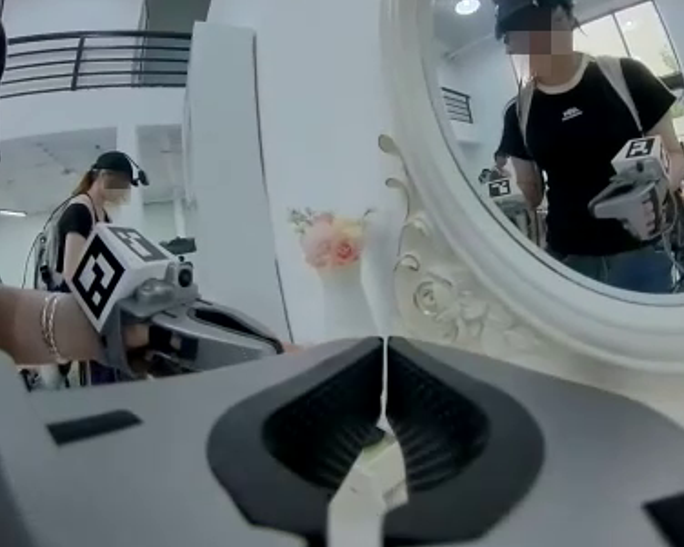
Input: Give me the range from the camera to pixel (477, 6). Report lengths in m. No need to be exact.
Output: The distance from the camera to pixel (477, 6) is 0.20 m.
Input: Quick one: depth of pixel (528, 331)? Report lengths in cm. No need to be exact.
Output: Measured from the camera, pixel (528, 331) is 25 cm away.
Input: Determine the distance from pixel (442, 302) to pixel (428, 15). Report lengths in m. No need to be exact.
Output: Taking depth into account, pixel (442, 302) and pixel (428, 15) are 0.38 m apart.
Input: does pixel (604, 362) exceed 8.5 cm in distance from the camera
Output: yep
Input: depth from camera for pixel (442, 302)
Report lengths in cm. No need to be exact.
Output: The distance from the camera to pixel (442, 302) is 33 cm.
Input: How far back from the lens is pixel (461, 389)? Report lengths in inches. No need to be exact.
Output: Pixel (461, 389) has a depth from the camera of 3 in.
